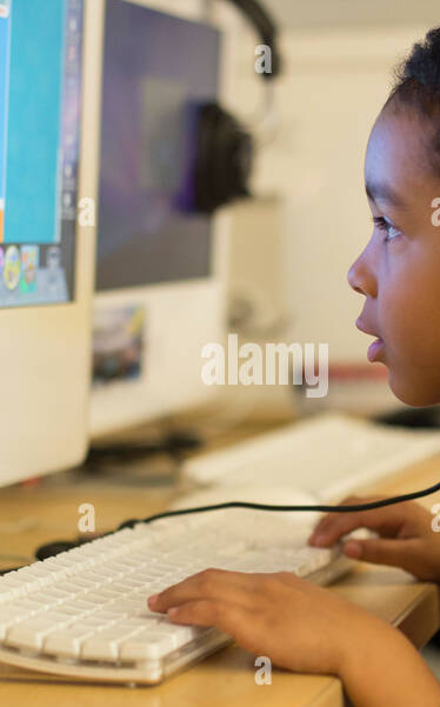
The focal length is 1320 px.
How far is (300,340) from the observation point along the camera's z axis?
1.90 meters

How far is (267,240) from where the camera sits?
6.31ft

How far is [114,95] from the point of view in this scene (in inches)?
53.0

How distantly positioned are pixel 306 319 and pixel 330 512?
0.96m

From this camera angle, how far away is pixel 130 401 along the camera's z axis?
1.39 metres

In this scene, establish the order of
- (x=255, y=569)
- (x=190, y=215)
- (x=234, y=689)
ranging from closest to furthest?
(x=234, y=689), (x=255, y=569), (x=190, y=215)

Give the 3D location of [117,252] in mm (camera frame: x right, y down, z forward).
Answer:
(-105, -103, 1367)

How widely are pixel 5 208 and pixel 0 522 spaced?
0.30m

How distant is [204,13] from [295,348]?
1.76 ft

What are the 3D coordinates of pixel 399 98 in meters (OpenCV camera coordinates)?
(0.11, -0.16, 0.82)

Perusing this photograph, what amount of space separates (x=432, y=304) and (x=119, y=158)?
652 mm

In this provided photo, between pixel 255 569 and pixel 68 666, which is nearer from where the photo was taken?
pixel 68 666

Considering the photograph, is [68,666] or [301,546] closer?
[68,666]

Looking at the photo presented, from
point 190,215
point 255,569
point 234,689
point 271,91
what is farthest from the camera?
point 271,91

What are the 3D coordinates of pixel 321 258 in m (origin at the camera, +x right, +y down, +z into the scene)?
(0.15, -0.14, 1.91)

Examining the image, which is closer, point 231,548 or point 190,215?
point 231,548

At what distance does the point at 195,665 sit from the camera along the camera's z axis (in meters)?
0.70

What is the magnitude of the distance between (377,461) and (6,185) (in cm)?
48

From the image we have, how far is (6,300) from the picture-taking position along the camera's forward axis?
971 mm

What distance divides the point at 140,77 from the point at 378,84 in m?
0.57

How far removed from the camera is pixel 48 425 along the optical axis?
1023 millimetres

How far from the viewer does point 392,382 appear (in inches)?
32.4

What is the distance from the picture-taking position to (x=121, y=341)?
137cm
